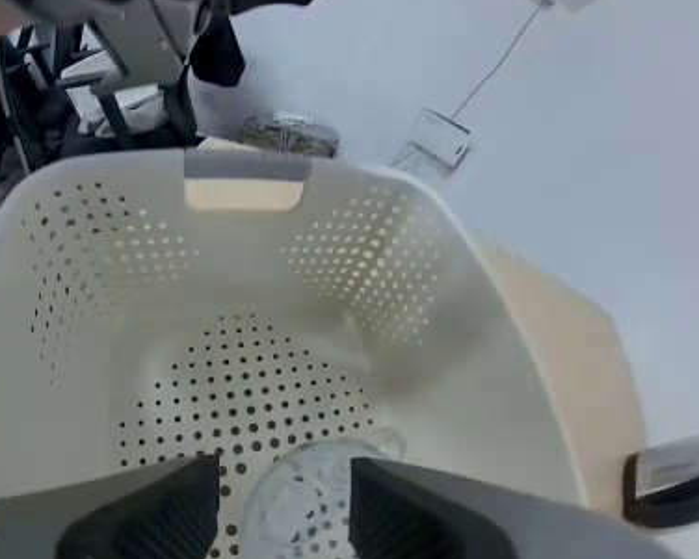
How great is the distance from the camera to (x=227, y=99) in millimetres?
1279

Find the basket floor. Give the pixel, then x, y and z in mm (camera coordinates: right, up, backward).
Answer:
[235, 377], at (-93, -81, -209)

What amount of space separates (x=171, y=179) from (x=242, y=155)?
42 millimetres

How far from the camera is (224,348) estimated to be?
8.76 inches

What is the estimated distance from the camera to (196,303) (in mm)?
217

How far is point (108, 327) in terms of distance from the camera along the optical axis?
0.175 meters

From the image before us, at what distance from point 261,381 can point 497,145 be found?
4.640ft

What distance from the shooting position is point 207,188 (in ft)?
0.483

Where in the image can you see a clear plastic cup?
(307, 541)

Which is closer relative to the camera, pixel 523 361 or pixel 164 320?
pixel 523 361

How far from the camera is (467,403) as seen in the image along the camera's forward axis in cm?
18.1

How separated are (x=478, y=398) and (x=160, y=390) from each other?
0.235 metres

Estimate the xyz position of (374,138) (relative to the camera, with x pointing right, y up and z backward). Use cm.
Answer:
(15.9, 77.2, -153.2)

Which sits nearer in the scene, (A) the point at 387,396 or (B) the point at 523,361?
(B) the point at 523,361

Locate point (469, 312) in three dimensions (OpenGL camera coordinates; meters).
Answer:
(0.077, -0.020, -0.182)

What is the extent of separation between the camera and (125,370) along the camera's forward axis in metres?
0.172

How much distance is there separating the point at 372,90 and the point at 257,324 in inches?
59.04

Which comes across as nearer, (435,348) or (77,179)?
(77,179)

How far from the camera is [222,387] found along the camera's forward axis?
199mm
